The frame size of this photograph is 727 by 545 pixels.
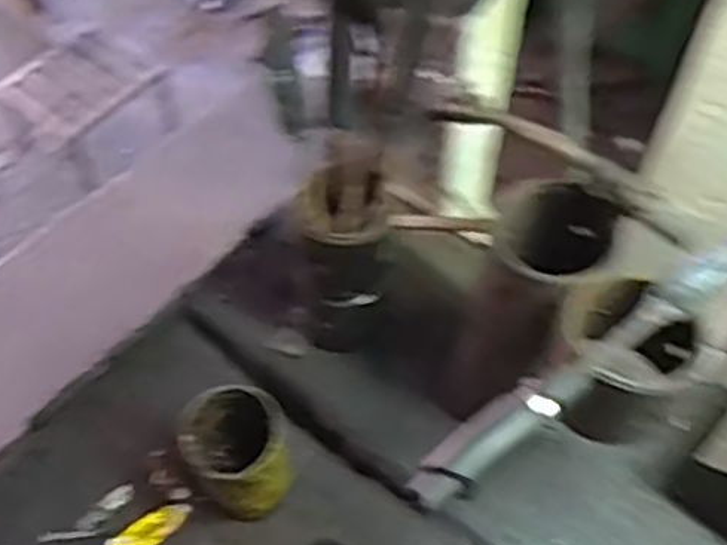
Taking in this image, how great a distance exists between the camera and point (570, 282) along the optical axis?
0.598 meters

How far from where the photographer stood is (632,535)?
74.8cm

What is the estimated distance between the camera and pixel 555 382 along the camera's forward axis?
0.550 meters

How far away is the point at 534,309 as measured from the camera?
0.615 meters

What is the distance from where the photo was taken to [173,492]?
0.750 m

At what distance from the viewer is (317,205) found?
2.402ft

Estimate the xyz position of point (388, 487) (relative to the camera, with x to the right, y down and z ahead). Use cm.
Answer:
(2.2, 18.8, 76.9)

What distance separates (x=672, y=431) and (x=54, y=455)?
54.0cm

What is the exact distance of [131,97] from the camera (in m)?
2.406

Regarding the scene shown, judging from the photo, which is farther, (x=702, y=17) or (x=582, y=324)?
(x=702, y=17)

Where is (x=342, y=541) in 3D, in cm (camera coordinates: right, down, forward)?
(-1.7, 22.7, 73.8)

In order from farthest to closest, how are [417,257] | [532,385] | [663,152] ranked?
[663,152]
[417,257]
[532,385]

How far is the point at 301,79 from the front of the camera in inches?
26.58

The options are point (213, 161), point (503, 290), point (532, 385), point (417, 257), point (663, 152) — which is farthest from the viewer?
point (213, 161)

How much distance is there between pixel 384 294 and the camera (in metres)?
0.770

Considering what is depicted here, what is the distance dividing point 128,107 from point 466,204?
176.4 cm

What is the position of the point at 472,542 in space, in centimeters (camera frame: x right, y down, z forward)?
(9.1, 22.7, 74.0)

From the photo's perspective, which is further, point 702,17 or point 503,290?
point 702,17

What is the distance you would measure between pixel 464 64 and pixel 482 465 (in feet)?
1.196

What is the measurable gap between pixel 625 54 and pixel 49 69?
166.0cm

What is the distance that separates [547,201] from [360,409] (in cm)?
26.7

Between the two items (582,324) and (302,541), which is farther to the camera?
(302,541)

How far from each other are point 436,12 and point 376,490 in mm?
395
